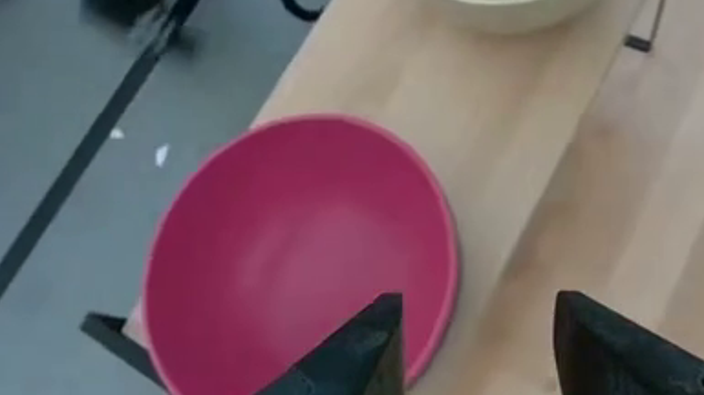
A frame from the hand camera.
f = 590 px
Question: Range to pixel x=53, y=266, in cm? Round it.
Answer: 169

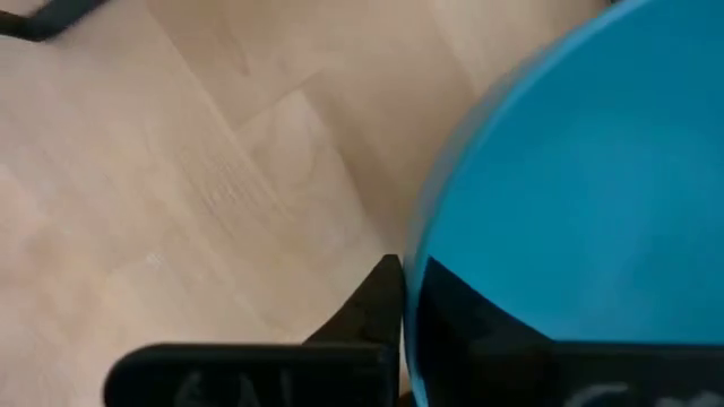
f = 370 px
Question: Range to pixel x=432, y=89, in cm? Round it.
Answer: 16

